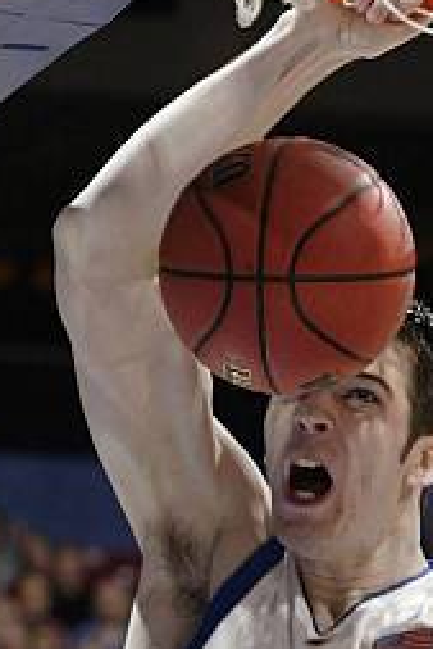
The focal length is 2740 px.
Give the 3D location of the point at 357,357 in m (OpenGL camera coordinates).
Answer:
(0.20, -0.05, -3.82)

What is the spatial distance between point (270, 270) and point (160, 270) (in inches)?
6.4

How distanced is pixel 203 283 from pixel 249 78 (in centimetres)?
30

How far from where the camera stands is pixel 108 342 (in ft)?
12.6

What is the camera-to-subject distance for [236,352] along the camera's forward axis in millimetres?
3867

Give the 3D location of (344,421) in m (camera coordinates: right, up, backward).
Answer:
(0.18, -0.14, -3.86)

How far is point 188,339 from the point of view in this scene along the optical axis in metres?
3.91

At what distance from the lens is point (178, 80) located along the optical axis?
48.9ft

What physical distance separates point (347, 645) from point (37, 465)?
11.4m

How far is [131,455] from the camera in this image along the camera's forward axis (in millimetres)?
3897

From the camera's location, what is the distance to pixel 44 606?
12852mm

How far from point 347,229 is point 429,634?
0.58 m

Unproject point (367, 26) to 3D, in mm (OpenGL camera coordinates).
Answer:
(213, 418, -3891)

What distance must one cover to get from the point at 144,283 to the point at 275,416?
0.88 feet

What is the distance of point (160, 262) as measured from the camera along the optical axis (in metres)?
3.92

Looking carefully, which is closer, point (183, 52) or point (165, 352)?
point (165, 352)

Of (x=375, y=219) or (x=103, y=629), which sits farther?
(x=103, y=629)

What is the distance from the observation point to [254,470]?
13.1 feet

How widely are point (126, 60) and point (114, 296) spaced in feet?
36.7

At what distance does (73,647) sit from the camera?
496 inches
